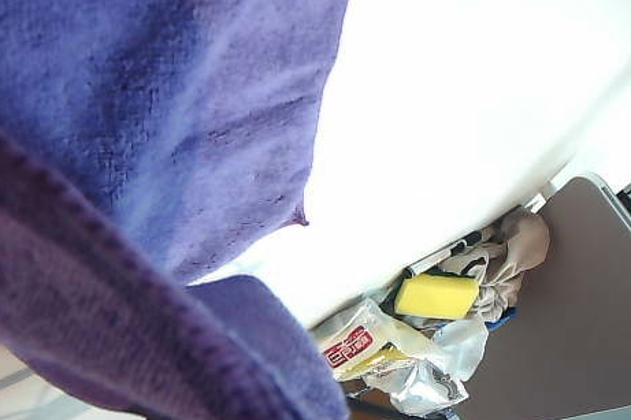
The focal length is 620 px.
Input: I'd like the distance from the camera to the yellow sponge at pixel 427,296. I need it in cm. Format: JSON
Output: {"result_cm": 86.2}
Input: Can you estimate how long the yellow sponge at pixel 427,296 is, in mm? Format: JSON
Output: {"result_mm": 111}
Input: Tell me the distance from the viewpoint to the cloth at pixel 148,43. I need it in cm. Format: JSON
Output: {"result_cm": 17.4}
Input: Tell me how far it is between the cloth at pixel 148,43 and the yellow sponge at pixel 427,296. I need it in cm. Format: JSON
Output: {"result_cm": 71.1}
